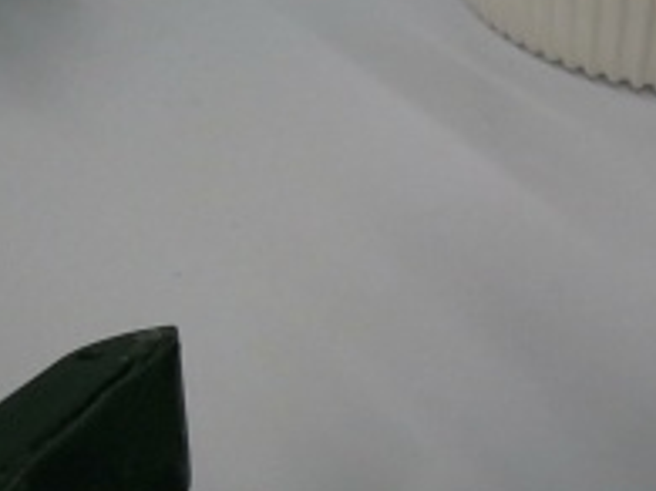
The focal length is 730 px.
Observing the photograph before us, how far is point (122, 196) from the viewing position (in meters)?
0.232

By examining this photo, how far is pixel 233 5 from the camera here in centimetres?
29.0

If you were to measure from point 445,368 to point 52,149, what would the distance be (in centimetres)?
15.2

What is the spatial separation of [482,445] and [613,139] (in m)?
0.105

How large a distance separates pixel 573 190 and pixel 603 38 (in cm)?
4.8

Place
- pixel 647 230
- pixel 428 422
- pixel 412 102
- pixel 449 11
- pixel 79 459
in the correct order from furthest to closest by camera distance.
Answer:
1. pixel 449 11
2. pixel 412 102
3. pixel 647 230
4. pixel 428 422
5. pixel 79 459

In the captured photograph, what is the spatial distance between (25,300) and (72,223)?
0.092 ft

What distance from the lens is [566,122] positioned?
0.709ft

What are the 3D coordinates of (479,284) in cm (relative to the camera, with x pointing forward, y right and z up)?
(18.4, 3.9, -1.0)

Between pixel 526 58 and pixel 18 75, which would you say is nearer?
pixel 526 58

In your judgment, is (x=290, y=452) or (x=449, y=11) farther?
(x=449, y=11)

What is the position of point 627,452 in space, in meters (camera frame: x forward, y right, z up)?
(0.146, 0.064, -0.044)

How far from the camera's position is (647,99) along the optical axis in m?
0.216

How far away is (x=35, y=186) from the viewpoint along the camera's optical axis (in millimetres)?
242

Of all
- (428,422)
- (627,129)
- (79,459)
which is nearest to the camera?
(79,459)

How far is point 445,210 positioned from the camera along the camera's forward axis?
20.3 cm

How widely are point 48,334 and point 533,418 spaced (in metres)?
0.125

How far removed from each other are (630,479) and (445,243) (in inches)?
3.09

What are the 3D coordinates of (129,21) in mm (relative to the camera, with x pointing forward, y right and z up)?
(295, -71, 83)

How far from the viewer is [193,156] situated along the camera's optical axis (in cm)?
23.8

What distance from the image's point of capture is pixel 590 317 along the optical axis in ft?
0.559

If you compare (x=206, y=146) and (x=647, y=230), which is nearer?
(x=647, y=230)

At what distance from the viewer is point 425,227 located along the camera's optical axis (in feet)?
0.656
